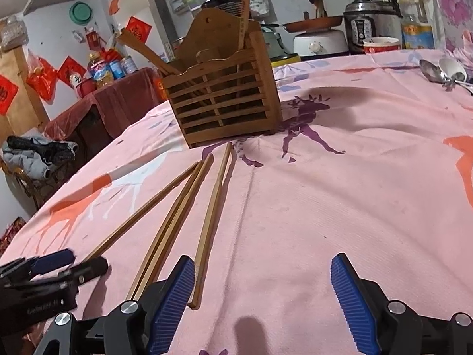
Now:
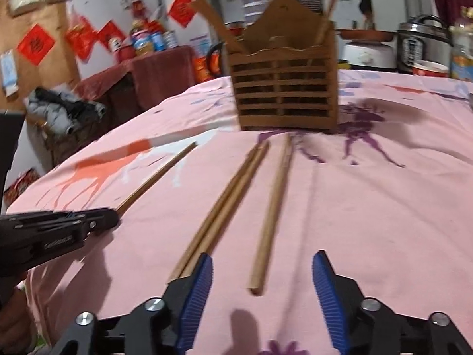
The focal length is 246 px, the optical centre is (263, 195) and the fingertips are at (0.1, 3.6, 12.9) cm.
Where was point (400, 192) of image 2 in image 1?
[338, 181]
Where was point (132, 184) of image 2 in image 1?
[96, 220]
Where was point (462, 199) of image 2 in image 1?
[410, 175]
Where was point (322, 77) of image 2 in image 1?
[252, 80]
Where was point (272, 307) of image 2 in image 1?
[205, 319]
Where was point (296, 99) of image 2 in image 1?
[234, 107]
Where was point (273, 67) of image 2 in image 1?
[205, 81]
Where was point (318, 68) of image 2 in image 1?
[247, 72]
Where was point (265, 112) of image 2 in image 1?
[206, 126]
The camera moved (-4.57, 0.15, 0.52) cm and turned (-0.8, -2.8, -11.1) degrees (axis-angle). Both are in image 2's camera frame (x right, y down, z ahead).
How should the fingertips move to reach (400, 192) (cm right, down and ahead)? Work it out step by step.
Match in image 1: (338, 181)
Lens distortion: too large to triangulate
Depth by eye: about 18.6 cm
Right of the camera: about 11.7 cm
Down from the camera: about -0.3 cm
From the fingertips = (right, down, depth) - fingertips = (11.7, -0.3, 18.6) - (0.1, 3.6, 12.9) = (11.6, -3.9, 5.7) cm
If I closed now, would that point be between the fingertips? no
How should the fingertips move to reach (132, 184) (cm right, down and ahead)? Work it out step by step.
Match in image 1: (96, 220)
Lens distortion: too large to triangulate
Depth by eye: about 27.1 cm
Right of the camera: about -16.1 cm
Down from the camera: about -1.3 cm
From the fingertips = (right, down, depth) - fingertips = (-16.1, -1.3, 27.1) - (0.1, 3.6, 12.9) = (-16.2, -4.9, 14.2) cm
If I closed now, would that point be between the fingertips? no
